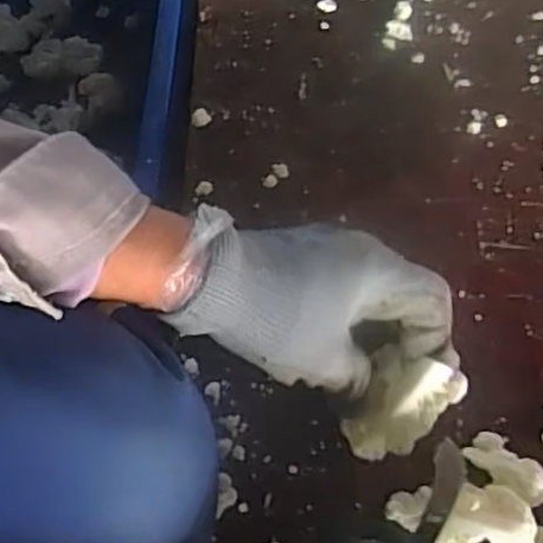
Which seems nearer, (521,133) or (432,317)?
(432,317)

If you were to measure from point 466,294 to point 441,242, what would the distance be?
1.34 inches

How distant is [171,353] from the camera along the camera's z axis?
1.142 feet

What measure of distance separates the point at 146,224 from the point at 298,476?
0.528 ft

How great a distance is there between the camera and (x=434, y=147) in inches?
19.27

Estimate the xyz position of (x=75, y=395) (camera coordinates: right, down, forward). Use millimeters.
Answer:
(-79, 50, 300)

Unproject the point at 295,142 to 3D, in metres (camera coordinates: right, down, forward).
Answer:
(0.015, -0.083, 0.487)

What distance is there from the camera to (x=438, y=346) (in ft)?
1.268

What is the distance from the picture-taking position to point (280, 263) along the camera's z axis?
348 millimetres

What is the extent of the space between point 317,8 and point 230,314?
11.26 inches

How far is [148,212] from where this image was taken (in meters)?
0.346

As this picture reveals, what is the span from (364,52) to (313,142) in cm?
8.5

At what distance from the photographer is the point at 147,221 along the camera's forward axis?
1.126 ft

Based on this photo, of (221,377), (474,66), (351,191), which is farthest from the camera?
(474,66)

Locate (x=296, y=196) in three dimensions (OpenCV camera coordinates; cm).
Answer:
(1.5, -4.7, 47.3)

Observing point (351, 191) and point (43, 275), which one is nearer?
point (43, 275)

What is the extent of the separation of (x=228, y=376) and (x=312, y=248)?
100 millimetres

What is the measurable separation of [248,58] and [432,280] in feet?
0.737

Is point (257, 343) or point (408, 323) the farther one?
point (408, 323)

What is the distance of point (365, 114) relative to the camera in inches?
19.61

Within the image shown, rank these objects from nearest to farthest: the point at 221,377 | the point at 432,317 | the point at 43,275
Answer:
1. the point at 43,275
2. the point at 432,317
3. the point at 221,377

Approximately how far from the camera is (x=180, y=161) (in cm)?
48.0

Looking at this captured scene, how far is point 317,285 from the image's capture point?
348 millimetres
